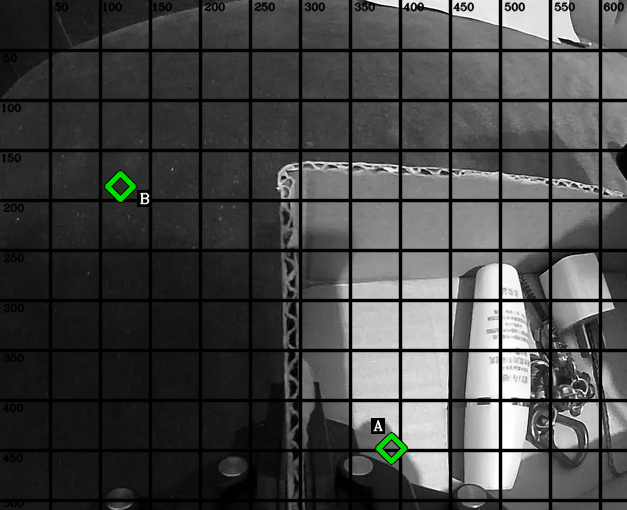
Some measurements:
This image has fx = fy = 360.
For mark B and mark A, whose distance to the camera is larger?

mark B

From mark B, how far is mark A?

18.1cm

